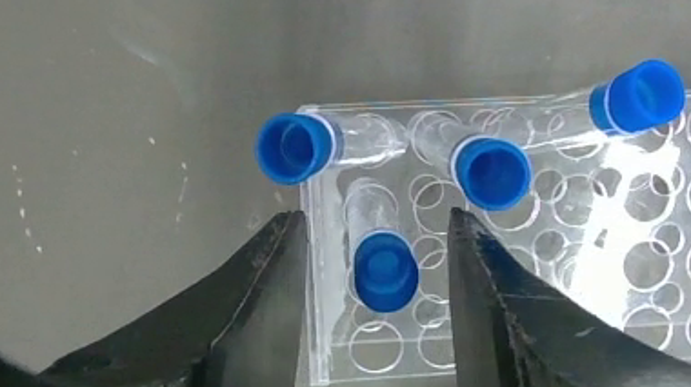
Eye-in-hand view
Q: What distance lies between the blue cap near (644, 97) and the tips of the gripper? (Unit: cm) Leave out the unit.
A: 6.0
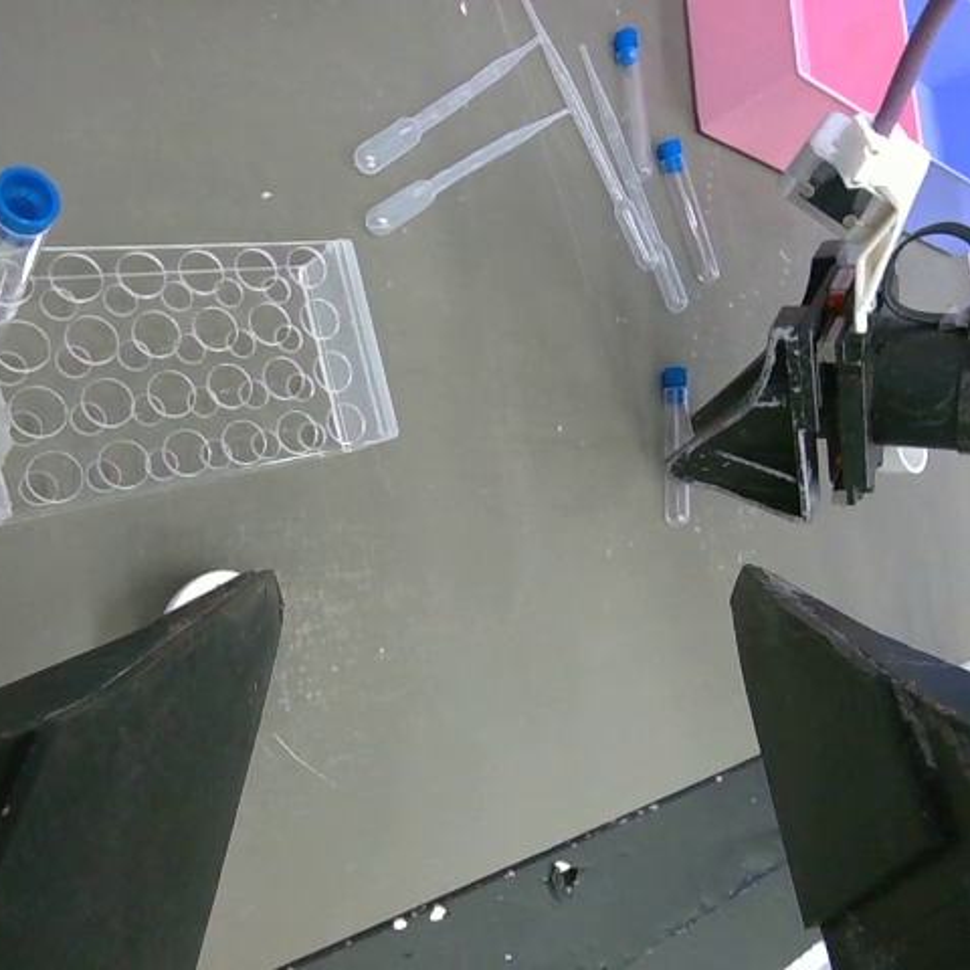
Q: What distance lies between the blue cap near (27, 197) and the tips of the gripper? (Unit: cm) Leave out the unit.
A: 14.0
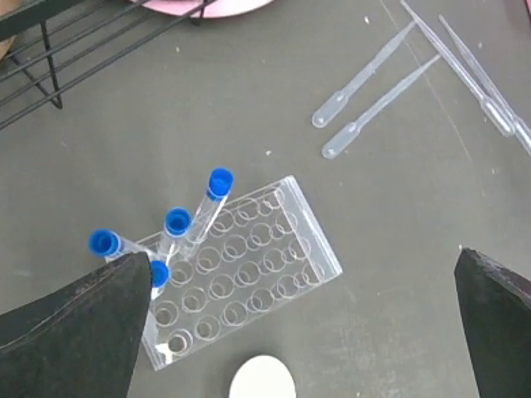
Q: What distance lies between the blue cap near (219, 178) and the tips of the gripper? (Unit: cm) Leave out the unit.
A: 16.4
